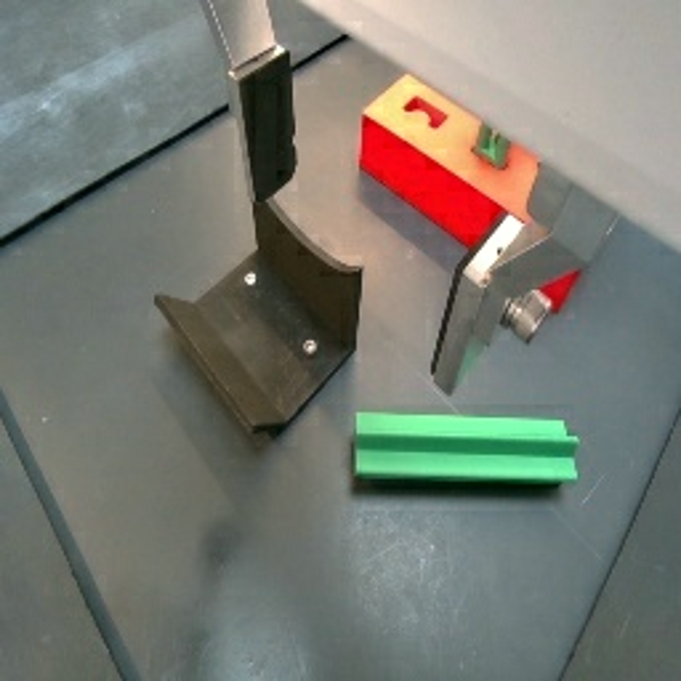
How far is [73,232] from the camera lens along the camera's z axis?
15.67 inches

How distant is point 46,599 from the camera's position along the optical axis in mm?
237

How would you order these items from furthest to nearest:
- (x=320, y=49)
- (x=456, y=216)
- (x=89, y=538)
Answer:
1. (x=320, y=49)
2. (x=456, y=216)
3. (x=89, y=538)

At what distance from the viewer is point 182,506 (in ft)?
0.93

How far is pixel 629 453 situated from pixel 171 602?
334 millimetres

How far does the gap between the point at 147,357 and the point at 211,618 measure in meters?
0.16

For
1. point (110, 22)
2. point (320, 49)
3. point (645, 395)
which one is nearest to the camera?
point (645, 395)

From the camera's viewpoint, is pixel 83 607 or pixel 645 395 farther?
pixel 645 395

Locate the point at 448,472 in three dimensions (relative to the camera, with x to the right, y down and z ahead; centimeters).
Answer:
(7.7, 6.6, 27.7)

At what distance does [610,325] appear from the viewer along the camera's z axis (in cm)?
36.4

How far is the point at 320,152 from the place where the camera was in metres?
0.46

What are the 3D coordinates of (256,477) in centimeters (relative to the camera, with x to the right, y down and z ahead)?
(-5.4, 7.3, 29.5)

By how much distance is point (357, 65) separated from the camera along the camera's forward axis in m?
0.55

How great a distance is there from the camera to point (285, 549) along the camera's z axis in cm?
27.4

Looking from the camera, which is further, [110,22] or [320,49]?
[320,49]

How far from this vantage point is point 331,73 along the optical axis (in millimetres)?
540

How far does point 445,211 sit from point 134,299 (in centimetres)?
29.4

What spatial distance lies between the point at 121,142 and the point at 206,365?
0.26 metres

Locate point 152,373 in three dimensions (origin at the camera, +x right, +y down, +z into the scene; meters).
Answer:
(-0.144, 0.020, 0.330)

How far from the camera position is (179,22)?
1.519ft

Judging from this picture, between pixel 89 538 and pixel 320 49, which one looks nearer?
pixel 89 538

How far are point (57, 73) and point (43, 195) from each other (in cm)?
9.3

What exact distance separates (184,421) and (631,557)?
1.026 ft
